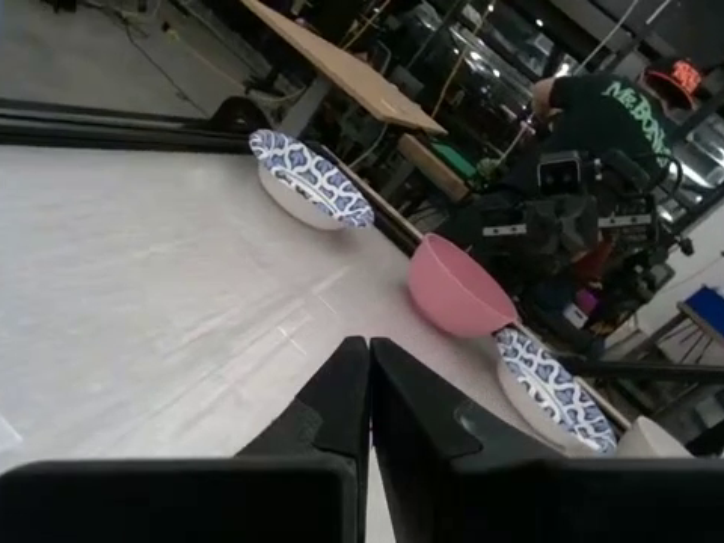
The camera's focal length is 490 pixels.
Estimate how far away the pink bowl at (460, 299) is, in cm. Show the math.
Physical size ≈ 12.8 cm
Edges: (414, 253), (492, 331)
Size in the image = sqrt((492 - 414)^2 + (331 - 253)^2) = 110 px
Depth = focal length * physical size / size in the image = 490 * 12.8 / 110 = 57.0 cm
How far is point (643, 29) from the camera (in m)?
3.66
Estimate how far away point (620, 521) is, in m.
0.04
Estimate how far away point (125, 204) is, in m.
0.39
